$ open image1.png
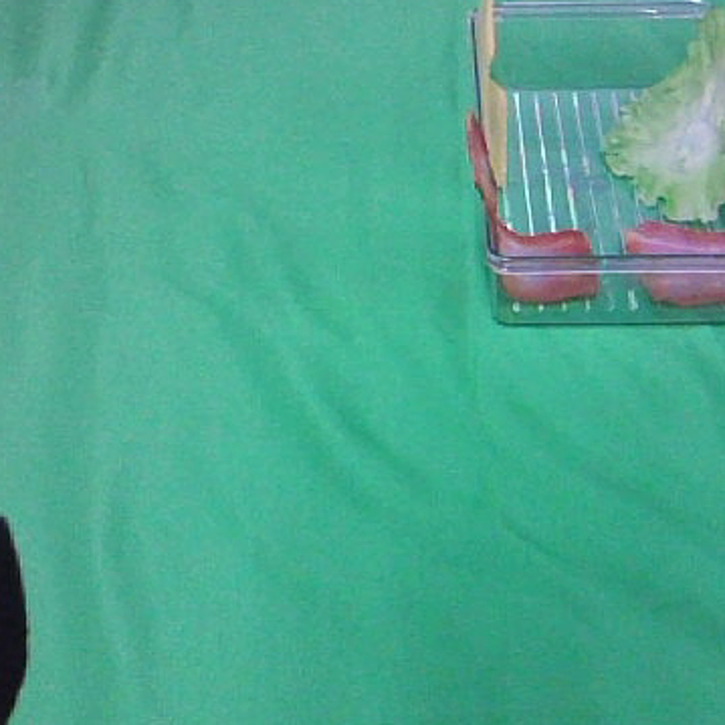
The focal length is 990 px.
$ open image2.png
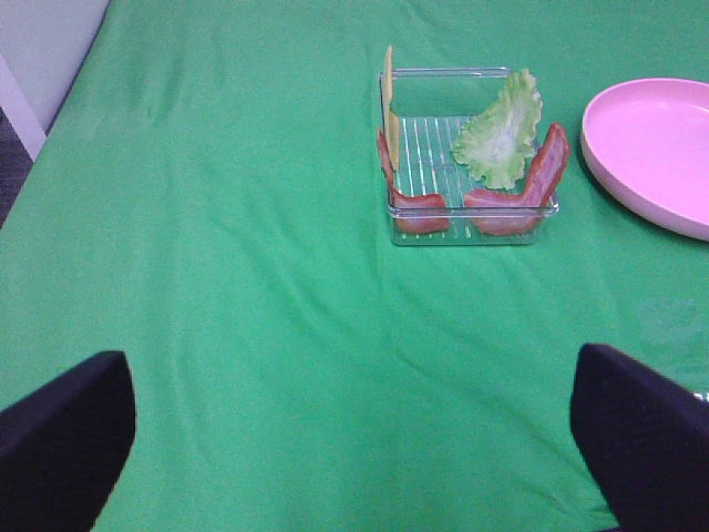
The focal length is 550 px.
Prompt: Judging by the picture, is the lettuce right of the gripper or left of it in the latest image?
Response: right

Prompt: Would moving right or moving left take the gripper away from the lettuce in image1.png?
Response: left

